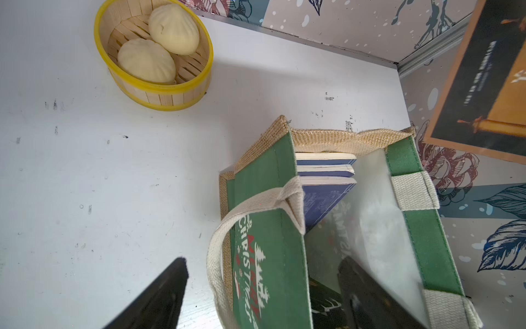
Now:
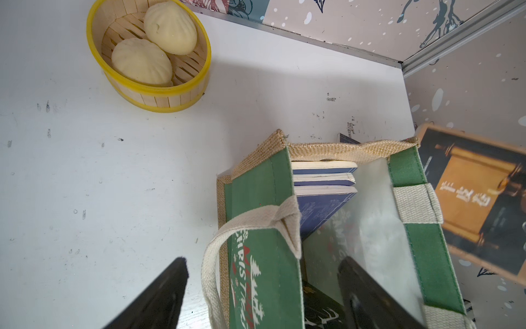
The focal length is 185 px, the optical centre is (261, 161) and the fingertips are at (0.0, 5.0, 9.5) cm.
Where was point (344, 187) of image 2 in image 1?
[344, 179]
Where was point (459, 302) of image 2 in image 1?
[457, 283]
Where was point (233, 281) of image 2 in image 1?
[237, 273]
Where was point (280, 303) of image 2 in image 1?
[285, 281]
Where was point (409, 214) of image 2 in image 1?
[407, 202]
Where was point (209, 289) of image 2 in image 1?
[214, 278]
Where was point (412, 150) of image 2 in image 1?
[409, 139]
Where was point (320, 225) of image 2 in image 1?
[321, 218]
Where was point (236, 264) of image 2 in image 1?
[240, 255]
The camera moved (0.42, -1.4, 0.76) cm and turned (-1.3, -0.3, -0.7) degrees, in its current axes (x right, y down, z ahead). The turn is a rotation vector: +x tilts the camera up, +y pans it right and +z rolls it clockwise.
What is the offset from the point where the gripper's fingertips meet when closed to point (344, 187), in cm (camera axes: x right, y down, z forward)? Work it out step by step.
Match in image 1: (344, 179)
Lens distortion: small
With the camera's turn undone = (344, 179) rotated by (1.3, 0.3, 0.7) degrees = (345, 176)
Disparity in y = 176 - 187 = -11 px
Pixels from centre = 176 - 161 = 15 px
Depth = (focal length * move down - pixels from centre * move ahead) / disparity = (185 * (-1.4) - 15 * 0.76) / (-11) = (-259 - 11.4) / (-11) = -270.4 / (-11) = 24.6 cm
Right of the camera = (x - centre x) * depth / focal length = (344 - 261) * 24.6 / 185 = 11.0 cm
Down from the camera = (y - centre y) * depth / focal length = (187 - 161) * 24.6 / 185 = 3.5 cm
From the fingertips = (right, down, depth) - fingertips = (11.0, 3.5, 24.6) - (0.0, 5.0, 9.5) = (11.0, -1.5, 15.1) cm
Would the fingertips close on that exact spot? no
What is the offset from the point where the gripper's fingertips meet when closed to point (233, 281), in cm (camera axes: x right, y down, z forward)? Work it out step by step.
Match in image 1: (237, 273)
Lens distortion: small
With the camera's turn undone = (237, 273) rotated by (1.3, 0.3, 0.7) degrees = (237, 267)
Disparity in y = 267 - 281 = -14 px
Pixels from centre = 267 - 161 = 106 px
Depth = (focal length * move down - pixels from centre * move ahead) / disparity = (185 * (-1.4) - 106 * 0.76) / (-14) = (-259 - 80.56) / (-14) = -339.56 / (-14) = 24.3 cm
Right of the camera: about -3.7 cm
Down from the camera: about 14.9 cm
From the fingertips = (right, down, depth) - fingertips = (-3.7, 14.9, 24.3) - (0.0, 5.0, 9.5) = (-3.7, 9.9, 14.8) cm
Would the fingertips close on that exact spot? no
